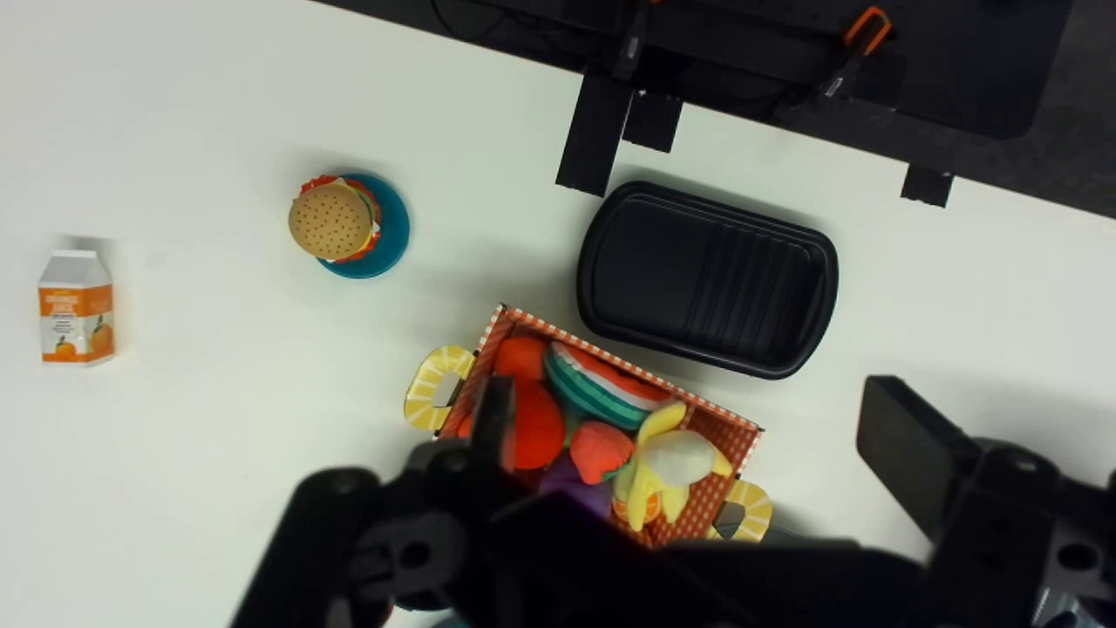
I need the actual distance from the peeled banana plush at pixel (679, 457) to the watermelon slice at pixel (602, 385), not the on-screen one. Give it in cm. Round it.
9
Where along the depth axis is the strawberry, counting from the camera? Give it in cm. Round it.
55
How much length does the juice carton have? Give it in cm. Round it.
11
